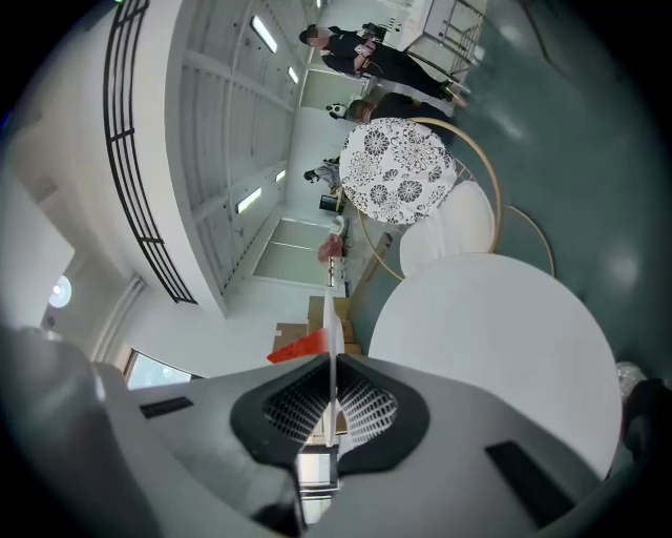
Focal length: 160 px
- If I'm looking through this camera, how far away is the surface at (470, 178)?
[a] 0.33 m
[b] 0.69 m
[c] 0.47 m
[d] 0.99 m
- a
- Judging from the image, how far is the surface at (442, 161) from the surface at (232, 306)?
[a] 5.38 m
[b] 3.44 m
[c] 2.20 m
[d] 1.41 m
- b
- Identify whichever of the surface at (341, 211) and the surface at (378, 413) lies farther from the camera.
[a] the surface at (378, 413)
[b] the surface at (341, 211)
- b
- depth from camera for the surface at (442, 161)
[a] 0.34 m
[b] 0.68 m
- a
